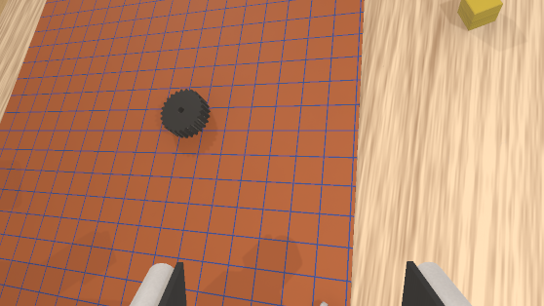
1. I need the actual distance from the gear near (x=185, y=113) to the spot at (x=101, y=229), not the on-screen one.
About 0.116m.
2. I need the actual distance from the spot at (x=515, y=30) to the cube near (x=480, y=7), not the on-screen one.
About 0.031m.
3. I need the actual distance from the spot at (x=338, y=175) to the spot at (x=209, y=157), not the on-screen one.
About 0.101m.
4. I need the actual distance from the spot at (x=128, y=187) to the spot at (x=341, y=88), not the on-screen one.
About 0.188m.
